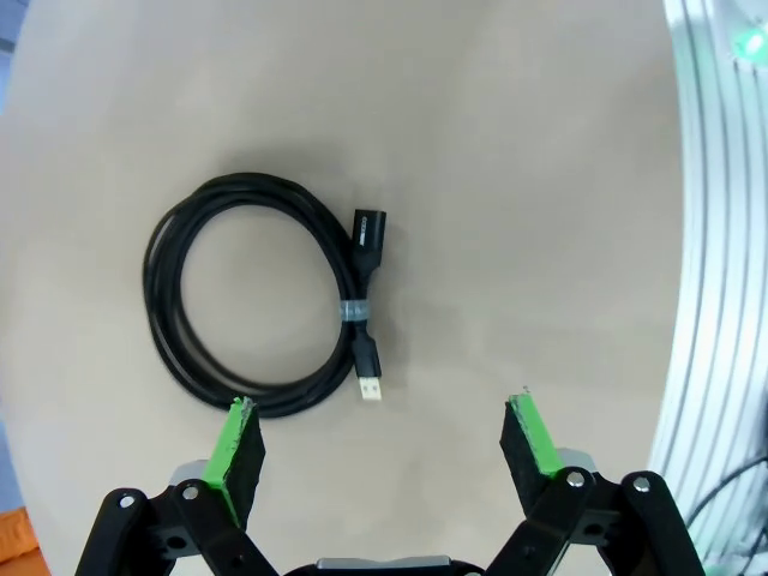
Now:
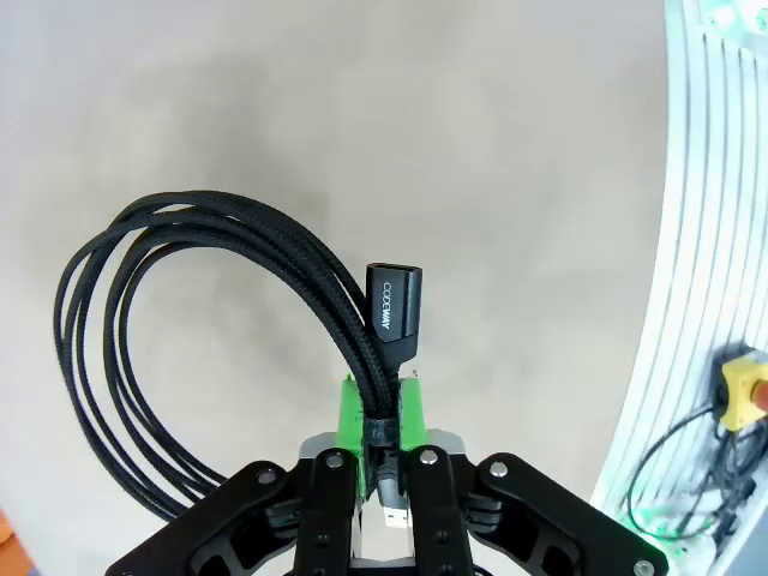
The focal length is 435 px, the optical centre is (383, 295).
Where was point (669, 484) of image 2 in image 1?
[719, 544]
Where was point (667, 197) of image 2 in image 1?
[710, 226]
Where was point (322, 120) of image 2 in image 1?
[356, 121]
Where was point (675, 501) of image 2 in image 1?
[725, 562]
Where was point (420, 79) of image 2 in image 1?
[442, 85]
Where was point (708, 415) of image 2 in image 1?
[763, 465]
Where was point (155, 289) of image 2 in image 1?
[199, 269]
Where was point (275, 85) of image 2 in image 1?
[317, 92]
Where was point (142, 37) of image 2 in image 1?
[209, 53]
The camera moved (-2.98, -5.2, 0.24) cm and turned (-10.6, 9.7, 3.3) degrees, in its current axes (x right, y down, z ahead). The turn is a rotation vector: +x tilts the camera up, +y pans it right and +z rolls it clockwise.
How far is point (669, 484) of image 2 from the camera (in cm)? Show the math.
Match in image 1: (719, 544)
Lens distortion: too large to triangulate
Depth by eye ≈ 47.6 cm
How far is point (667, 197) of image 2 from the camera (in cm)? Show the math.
Match in image 1: (710, 226)
Lens distortion: too large to triangulate
Depth by eye ≈ 36.3 cm
